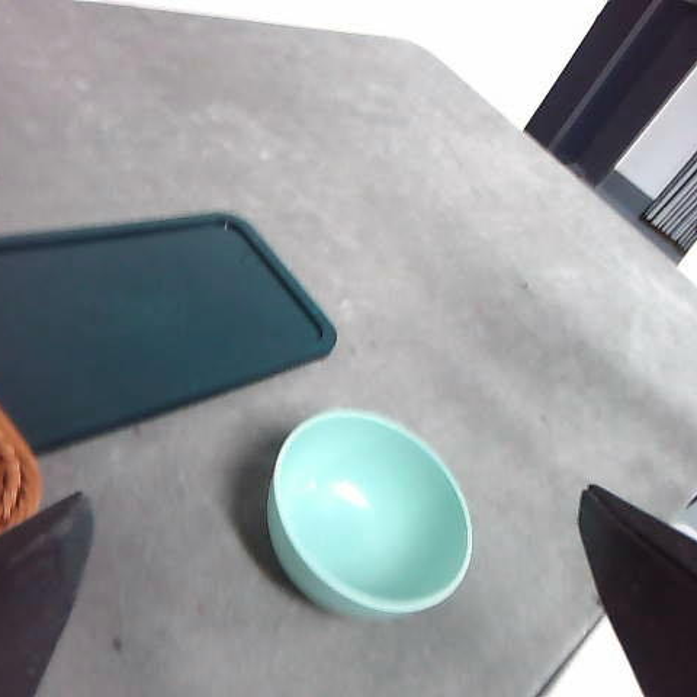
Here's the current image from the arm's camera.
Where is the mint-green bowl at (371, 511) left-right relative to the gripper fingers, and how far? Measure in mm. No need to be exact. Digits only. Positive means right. 19
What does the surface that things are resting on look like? It is a mottled grey tabletop.
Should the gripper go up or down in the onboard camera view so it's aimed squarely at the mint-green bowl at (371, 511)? down
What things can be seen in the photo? A mint-green bowl, a dark teal tray or board, part of an orange-brown woven-looking object, and dark gripper fingers at the edges.
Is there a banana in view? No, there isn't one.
